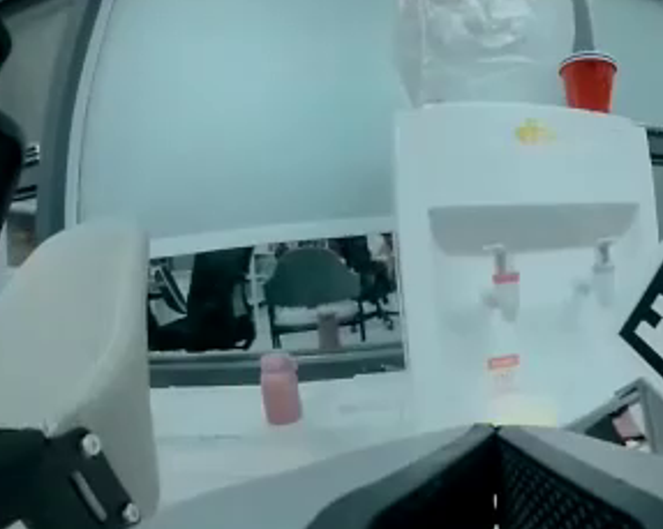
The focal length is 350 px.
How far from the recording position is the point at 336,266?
105.5cm

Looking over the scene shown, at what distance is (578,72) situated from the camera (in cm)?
30.4

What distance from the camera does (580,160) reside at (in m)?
0.279

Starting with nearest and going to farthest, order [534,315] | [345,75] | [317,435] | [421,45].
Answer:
1. [534,315]
2. [421,45]
3. [317,435]
4. [345,75]

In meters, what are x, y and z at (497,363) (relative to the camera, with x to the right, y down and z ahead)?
(0.166, 0.108, 0.327)

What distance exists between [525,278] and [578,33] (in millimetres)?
1056

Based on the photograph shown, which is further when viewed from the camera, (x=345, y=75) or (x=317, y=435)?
(x=345, y=75)

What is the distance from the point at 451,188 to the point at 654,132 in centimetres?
110.3

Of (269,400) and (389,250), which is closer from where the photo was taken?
(269,400)

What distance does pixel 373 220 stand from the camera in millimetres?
1005

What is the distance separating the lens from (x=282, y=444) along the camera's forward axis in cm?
67.0

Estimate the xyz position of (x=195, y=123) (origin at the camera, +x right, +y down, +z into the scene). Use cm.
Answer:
(-43.0, -41.0, 107.7)

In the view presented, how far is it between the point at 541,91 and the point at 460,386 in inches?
14.39

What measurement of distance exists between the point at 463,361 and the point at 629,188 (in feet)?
0.876

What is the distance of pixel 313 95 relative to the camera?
101.9cm

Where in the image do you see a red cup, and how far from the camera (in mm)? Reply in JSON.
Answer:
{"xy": [590, 84], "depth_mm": 299}

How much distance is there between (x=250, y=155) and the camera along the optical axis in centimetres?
105.3

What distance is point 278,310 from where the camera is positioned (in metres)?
1.105
